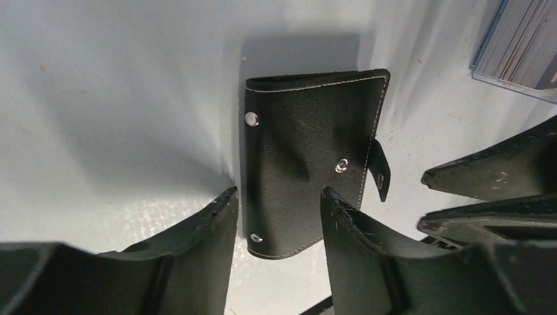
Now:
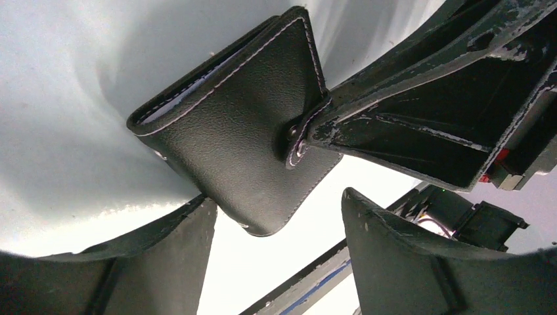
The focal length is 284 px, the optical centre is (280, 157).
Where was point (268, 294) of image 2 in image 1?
out of view
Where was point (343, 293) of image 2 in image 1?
out of view
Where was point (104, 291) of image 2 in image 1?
on the gripper
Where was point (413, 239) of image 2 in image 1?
on the gripper
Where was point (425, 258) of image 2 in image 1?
on the gripper
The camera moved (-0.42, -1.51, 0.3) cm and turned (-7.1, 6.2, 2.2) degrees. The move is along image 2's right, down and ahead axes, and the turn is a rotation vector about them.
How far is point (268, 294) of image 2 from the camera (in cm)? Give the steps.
Match in image 1: out of view, so can't triangulate
Estimated depth ≈ 29.1 cm
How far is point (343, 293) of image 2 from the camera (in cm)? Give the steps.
Match in image 1: out of view, so can't triangulate
Estimated depth ≈ 47.9 cm
